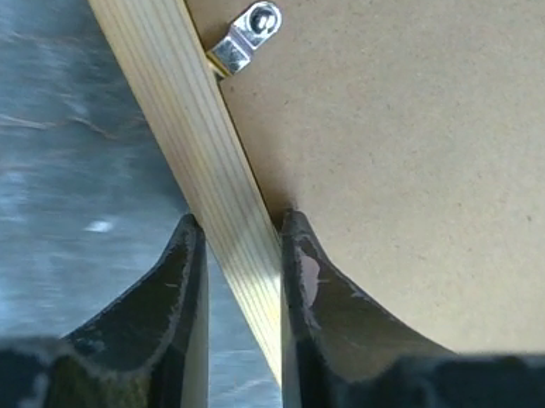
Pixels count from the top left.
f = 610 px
nearer to lens (the spot at pixel (169, 339) / the spot at pixel (85, 52)) ... spot at pixel (169, 339)
the spot at pixel (538, 291) observed depth (m) ... 0.198
the spot at pixel (459, 225) vs the spot at pixel (279, 79) depth delta (m) ... 0.038
distance from camera to the spot at pixel (504, 169) (m) ... 0.166
the spot at pixel (165, 345) depth estimate (m) ... 0.075
direct distance the spot at pixel (279, 79)–the spot at pixel (165, 345) (m) ... 0.077
